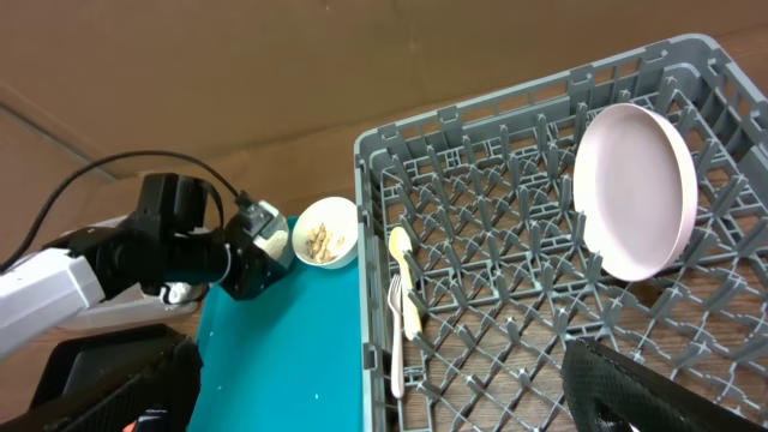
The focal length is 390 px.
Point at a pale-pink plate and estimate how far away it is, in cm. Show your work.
Pixel: (634, 186)
Opposite edges: (631, 104), (640, 280)
Span in pixels = sqrt((640 - 631)**2 + (280 - 104)**2) = 176 px
True span ~ 17.8 cm
Distance from the camera = focal length * true span / span in pixels = 390 * 17.8 / 176 = 39.4 cm
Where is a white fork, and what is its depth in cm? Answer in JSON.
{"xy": [396, 342], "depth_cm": 49.9}
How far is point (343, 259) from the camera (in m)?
0.603
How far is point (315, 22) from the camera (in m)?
0.619
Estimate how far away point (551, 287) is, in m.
0.486
